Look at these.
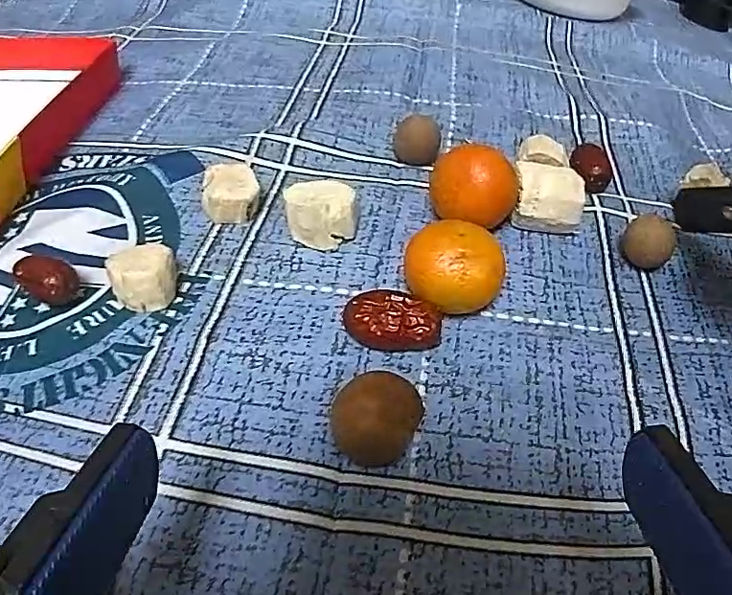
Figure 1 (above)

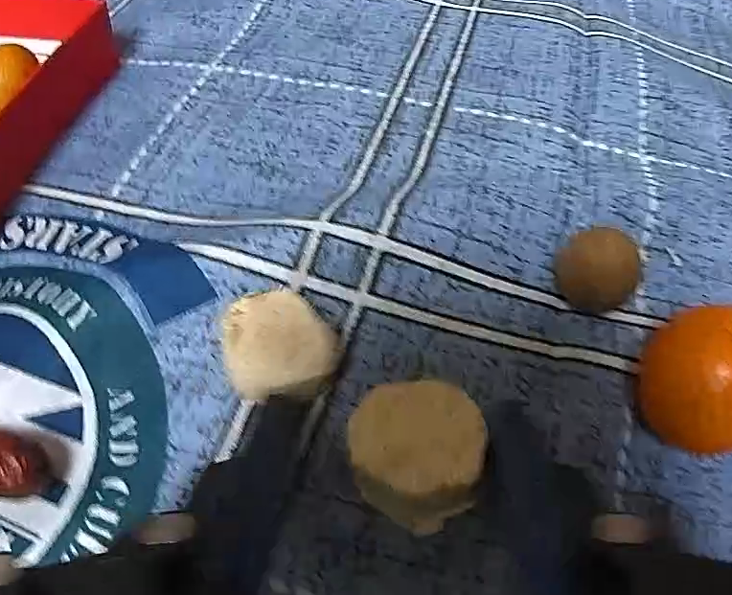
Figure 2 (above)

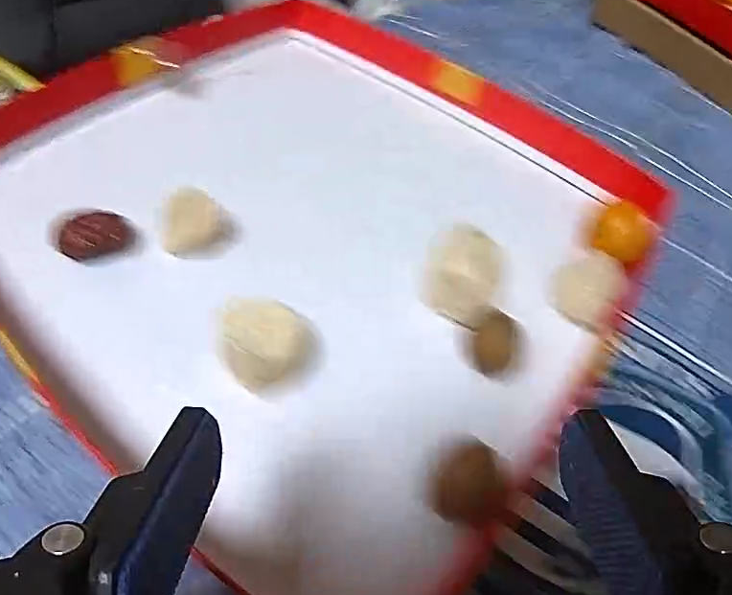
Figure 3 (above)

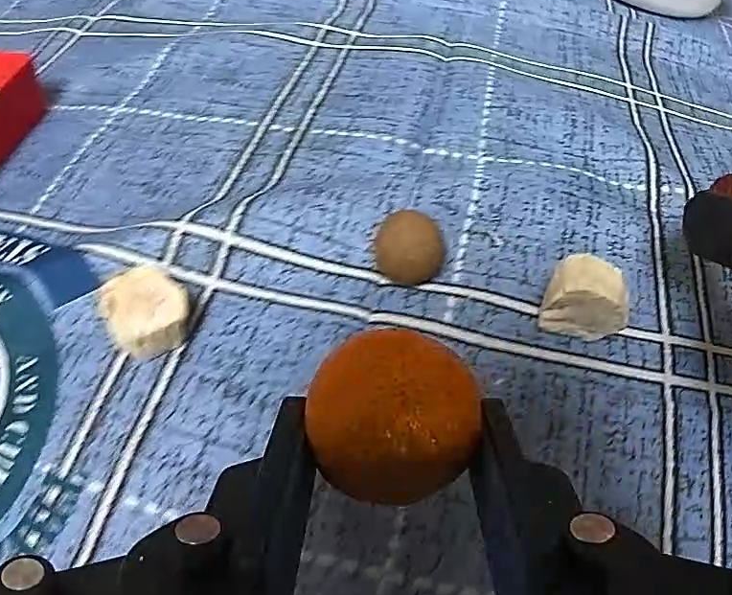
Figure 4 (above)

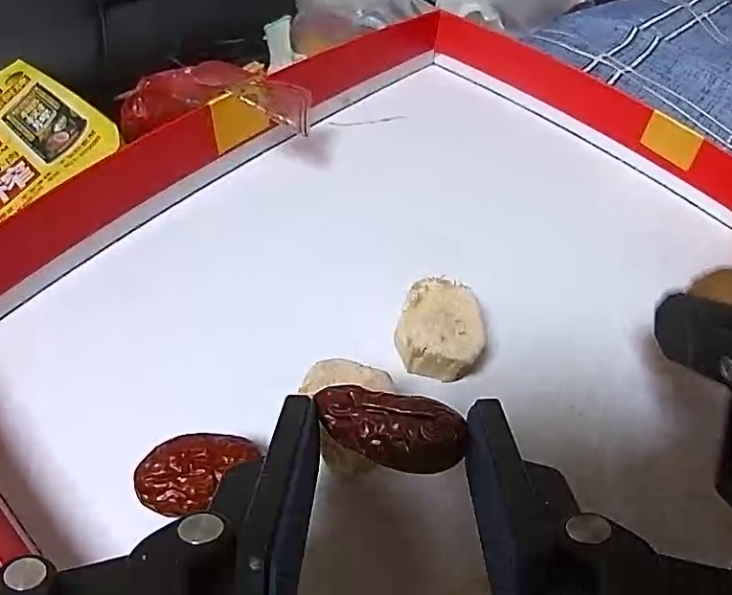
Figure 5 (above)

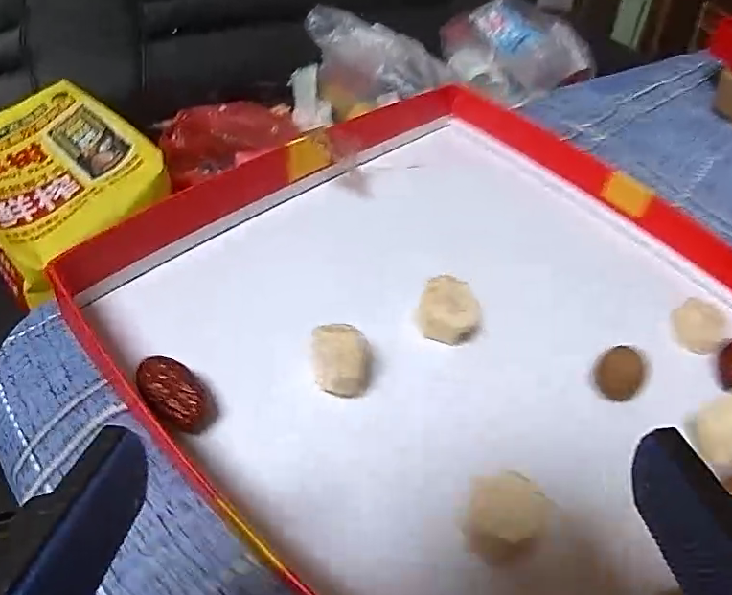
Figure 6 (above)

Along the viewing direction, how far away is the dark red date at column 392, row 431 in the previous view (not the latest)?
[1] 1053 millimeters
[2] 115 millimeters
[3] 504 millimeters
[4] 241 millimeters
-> 2
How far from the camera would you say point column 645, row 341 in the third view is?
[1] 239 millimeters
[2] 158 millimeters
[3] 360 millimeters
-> 1
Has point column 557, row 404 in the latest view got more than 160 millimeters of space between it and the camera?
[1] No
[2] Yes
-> 2
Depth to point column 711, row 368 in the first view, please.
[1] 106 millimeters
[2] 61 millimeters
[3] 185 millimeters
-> 3
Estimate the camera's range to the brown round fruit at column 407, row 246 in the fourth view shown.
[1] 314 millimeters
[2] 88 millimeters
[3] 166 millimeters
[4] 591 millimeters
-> 3
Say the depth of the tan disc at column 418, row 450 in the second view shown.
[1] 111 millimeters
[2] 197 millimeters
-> 1
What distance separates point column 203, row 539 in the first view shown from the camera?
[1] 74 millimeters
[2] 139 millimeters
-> 2
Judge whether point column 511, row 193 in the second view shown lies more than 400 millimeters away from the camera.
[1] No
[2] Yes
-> 1
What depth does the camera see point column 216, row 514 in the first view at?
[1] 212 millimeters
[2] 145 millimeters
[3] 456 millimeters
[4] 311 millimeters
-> 2
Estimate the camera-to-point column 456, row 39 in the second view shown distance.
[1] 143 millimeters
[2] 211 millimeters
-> 2
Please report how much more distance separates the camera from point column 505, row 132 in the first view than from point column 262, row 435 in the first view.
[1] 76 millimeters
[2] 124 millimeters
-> 2
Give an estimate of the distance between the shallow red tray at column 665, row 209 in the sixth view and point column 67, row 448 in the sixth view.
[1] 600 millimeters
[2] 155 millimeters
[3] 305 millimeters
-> 3
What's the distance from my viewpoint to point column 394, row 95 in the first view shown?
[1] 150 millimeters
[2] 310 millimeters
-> 2
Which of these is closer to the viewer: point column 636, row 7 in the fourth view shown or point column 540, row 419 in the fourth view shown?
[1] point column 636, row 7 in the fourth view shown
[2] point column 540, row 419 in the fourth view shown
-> 2
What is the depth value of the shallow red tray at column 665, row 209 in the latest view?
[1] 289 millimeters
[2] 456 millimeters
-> 1
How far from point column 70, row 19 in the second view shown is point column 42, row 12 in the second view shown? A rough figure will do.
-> 16 millimeters
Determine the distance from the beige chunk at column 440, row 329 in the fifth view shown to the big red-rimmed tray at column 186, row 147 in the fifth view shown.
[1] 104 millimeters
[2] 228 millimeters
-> 1
